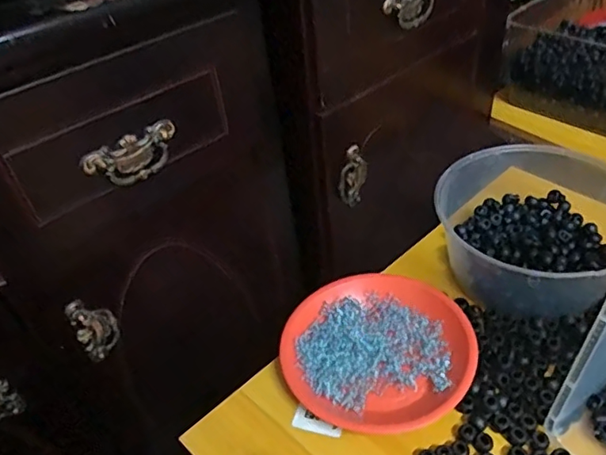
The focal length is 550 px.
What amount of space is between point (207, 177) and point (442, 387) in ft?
1.066

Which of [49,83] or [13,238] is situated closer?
[49,83]

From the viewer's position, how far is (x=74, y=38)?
1.430 feet

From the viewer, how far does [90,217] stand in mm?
535

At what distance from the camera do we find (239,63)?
1.844 feet

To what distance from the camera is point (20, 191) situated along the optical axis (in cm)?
48.1

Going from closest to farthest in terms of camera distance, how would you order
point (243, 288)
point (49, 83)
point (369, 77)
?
1. point (49, 83)
2. point (369, 77)
3. point (243, 288)

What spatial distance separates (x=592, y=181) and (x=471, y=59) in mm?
269

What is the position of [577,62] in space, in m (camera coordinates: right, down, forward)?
(0.426, -0.255, 0.833)

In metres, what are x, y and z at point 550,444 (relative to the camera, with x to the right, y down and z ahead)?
(0.221, 0.193, 0.466)

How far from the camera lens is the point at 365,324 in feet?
1.926

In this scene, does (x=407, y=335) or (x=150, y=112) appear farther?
(x=407, y=335)

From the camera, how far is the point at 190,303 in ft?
2.180

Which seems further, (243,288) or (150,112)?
(243,288)

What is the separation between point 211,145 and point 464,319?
0.322 meters

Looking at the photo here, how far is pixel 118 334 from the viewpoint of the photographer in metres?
0.618

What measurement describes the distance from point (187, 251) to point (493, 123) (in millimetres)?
539

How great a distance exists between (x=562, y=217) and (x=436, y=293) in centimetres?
19.1

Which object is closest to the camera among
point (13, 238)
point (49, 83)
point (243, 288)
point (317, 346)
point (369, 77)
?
point (49, 83)

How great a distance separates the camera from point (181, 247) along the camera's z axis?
62.3 centimetres

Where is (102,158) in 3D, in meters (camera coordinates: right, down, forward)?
(-0.177, -0.060, 0.505)

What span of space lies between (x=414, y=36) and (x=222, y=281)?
372 mm

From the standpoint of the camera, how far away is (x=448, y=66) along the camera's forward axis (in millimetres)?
749
